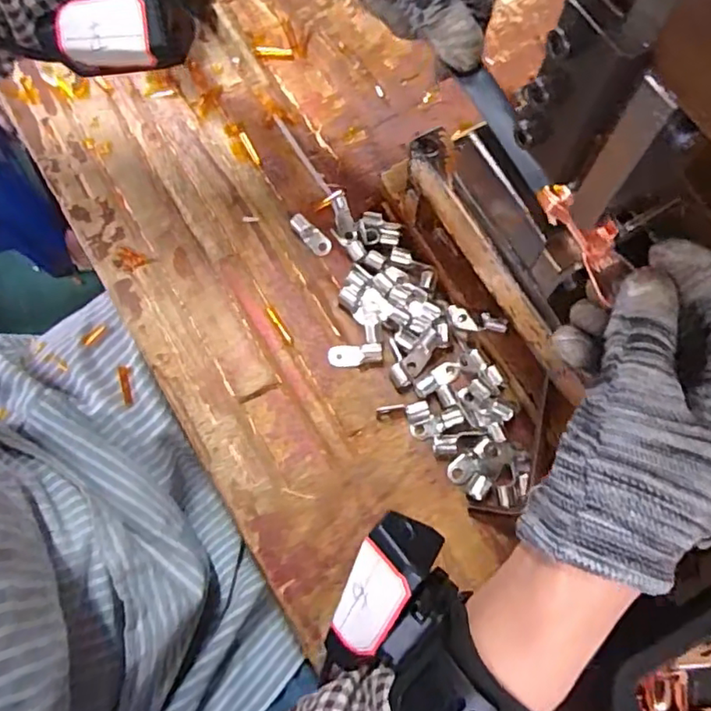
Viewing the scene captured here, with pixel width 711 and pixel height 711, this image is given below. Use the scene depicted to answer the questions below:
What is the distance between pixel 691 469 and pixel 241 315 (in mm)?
268

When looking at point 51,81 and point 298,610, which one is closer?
point 298,610

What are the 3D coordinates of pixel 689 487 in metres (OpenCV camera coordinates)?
(0.106, 0.042, 0.188)

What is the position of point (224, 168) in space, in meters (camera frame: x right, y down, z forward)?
(-0.093, -0.132, 0.415)

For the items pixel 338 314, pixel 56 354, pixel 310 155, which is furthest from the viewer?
pixel 56 354

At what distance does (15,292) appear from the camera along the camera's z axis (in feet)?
3.813

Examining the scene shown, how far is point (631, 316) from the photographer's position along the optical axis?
0.214 m

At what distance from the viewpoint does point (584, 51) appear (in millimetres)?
172

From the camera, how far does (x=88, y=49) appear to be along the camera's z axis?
285 mm

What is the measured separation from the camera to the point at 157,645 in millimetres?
397

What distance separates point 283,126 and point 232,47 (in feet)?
0.289

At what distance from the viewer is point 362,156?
0.414 metres

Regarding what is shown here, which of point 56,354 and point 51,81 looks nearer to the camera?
point 51,81

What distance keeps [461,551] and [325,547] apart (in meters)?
0.077

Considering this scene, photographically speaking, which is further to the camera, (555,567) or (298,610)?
(298,610)

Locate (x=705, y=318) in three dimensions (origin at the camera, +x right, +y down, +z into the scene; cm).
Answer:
(12.8, -1.4, 21.6)

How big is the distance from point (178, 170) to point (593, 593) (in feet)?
1.199

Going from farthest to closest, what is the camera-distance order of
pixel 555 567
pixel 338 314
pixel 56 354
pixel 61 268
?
pixel 61 268 > pixel 56 354 > pixel 338 314 > pixel 555 567

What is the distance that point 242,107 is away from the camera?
430 mm

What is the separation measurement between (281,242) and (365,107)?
12.5 centimetres

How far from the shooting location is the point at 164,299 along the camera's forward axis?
0.380 meters

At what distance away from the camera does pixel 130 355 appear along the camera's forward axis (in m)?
0.478

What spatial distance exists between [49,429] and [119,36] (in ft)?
0.985
